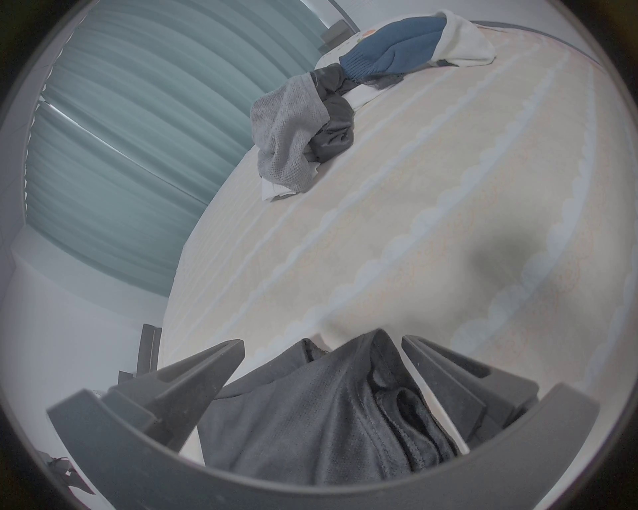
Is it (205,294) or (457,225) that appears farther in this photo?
(205,294)

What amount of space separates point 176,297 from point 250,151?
870mm

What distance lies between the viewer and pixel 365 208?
0.155 m

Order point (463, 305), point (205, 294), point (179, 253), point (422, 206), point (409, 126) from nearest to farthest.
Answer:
point (463, 305) < point (422, 206) < point (409, 126) < point (205, 294) < point (179, 253)

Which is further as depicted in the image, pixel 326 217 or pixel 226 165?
pixel 226 165

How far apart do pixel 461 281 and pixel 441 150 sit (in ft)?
0.399

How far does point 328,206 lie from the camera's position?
19.0 centimetres

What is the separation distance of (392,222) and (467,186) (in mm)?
67

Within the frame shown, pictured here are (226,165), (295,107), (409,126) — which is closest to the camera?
(409,126)

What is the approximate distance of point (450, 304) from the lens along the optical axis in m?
0.085

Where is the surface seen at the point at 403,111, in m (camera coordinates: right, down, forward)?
(0.114, -0.194, 0.175)

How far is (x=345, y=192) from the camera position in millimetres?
181

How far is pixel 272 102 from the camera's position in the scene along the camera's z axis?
0.676 feet

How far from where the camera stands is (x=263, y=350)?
16.7cm

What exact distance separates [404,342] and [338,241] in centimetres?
10.3

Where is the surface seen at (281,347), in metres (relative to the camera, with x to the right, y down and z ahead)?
(-0.036, 0.089, 0.153)

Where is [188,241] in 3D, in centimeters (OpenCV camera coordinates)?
(-93.3, -9.9, 105.6)

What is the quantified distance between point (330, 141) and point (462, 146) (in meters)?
0.161

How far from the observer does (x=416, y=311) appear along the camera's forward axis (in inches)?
3.79

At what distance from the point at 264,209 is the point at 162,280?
2.360m

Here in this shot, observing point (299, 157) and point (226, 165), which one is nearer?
point (299, 157)

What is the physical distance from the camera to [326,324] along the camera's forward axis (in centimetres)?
13.4

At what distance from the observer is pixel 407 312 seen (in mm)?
100
